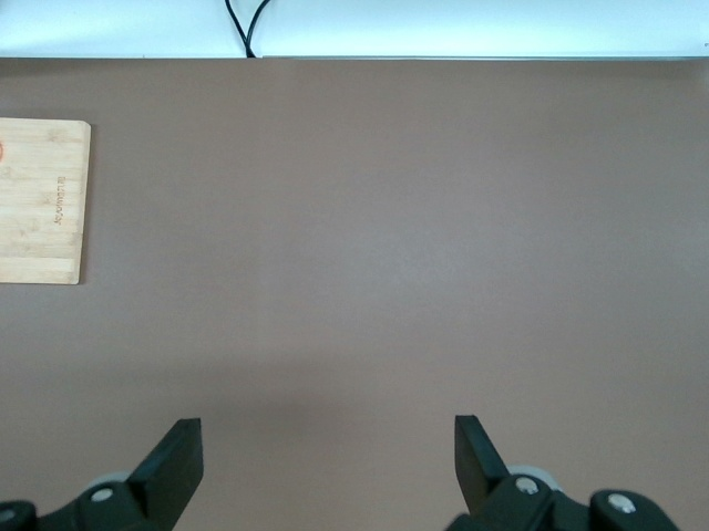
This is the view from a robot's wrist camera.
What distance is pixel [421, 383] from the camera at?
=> 61.2cm
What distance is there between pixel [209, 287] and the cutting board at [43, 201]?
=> 26.7cm
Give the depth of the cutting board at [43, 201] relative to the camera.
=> 61.0cm
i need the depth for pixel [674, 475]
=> 60.5cm
